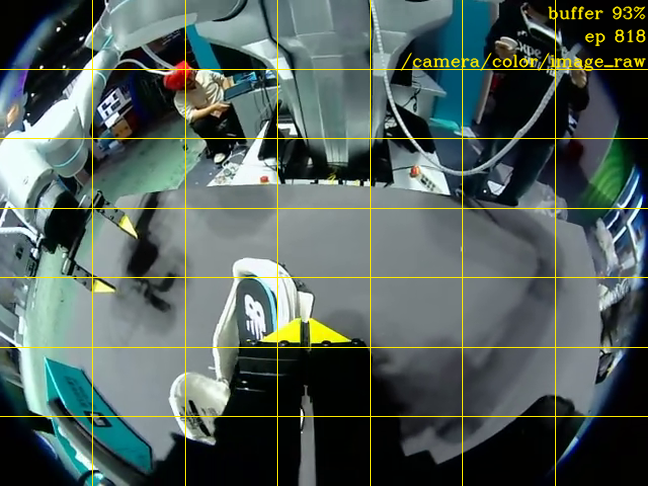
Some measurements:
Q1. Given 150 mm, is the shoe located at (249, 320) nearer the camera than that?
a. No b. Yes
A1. a. No

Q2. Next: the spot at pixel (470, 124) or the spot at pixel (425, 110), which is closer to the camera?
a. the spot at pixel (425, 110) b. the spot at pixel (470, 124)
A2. a. the spot at pixel (425, 110)

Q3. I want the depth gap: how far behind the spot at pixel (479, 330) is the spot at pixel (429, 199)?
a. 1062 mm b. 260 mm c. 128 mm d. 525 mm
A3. c. 128 mm

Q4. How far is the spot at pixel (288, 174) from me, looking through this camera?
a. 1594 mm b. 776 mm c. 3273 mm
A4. b. 776 mm

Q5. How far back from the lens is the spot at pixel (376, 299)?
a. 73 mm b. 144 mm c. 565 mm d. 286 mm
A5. d. 286 mm

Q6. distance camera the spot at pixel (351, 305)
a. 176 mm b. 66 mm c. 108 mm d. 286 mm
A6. d. 286 mm

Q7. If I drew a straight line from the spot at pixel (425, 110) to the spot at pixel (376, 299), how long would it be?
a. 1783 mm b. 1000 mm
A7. b. 1000 mm

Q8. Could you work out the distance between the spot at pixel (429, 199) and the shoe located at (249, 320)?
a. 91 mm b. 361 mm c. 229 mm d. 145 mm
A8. b. 361 mm

